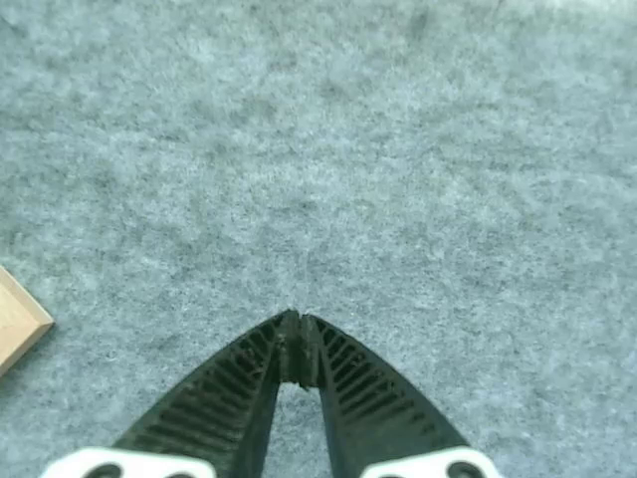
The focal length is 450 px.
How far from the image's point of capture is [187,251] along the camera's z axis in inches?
6.13

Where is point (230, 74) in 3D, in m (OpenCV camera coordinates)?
(-0.036, -0.058, 0.159)

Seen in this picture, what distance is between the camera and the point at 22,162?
0.514 ft

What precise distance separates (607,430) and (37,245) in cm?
20.5

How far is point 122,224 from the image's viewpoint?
15.6 centimetres

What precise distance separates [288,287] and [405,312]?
0.042 meters

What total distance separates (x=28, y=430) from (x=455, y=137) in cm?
17.8

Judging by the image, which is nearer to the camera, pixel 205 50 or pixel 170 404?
pixel 170 404

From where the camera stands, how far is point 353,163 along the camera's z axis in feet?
0.518

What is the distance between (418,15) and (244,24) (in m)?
0.062

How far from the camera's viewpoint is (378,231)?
0.157 meters

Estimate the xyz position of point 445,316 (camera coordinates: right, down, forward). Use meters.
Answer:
(0.040, 0.026, 0.155)

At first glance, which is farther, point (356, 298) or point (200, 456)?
point (356, 298)

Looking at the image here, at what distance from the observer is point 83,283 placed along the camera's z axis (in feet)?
0.508

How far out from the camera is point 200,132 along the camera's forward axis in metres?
0.158

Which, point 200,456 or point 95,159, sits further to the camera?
point 95,159

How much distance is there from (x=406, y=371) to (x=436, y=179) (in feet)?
0.221

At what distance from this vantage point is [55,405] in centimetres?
15.2

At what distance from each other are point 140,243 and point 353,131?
0.084 metres

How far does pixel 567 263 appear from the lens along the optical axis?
156 millimetres

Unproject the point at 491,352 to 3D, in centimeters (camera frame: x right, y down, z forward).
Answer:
(5.5, 3.8, 15.4)
